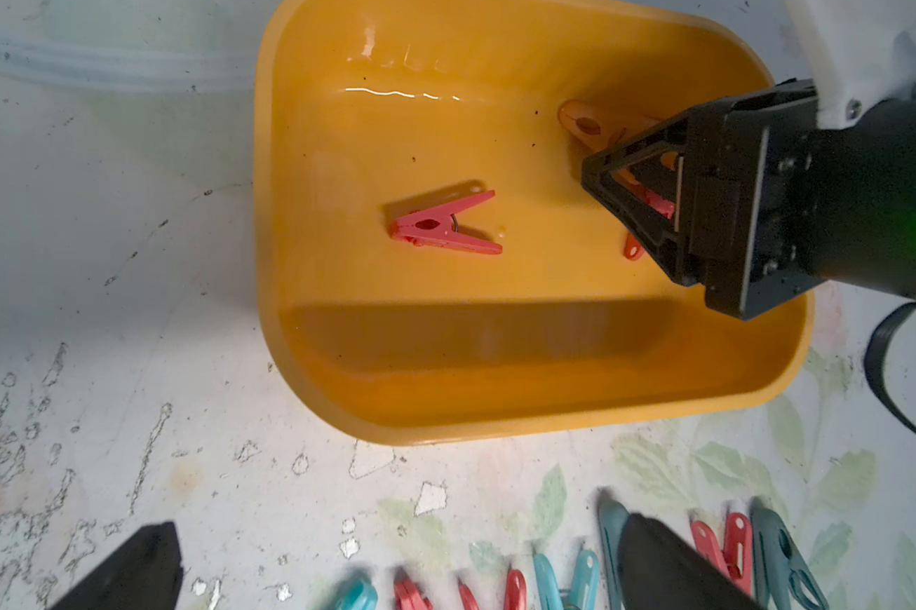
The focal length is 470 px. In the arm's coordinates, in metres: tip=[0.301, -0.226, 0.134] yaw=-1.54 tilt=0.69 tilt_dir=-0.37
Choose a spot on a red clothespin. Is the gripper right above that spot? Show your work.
Red clothespin: at (429, 226)
Spot straight below the gripper: (315, 423)
Offset right in the picture ≈ 0.052 m
Offset up in the picture ≈ 0.085 m
Picture right, in the arm's axes = (cos(yaw), sin(yaw)) = (cos(-1.54), sin(-1.54)) = (0.031, -1.000)
Picture up, in the arm's axes = (-sin(yaw), cos(yaw)) = (1.000, 0.031)
Move = offset right × picture right + offset up × picture up = 0.052 × (0.031, -1.000) + 0.085 × (1.000, 0.031) = (0.087, -0.049) m
New position = tip + move = (0.301, -0.226) + (0.087, -0.049) = (0.388, -0.275) m
Distance to move = √(0.087² + (-0.049)²) = 0.100 m
Lined up (within 0.02 m)? 0.100 ≥ 0.02, so no
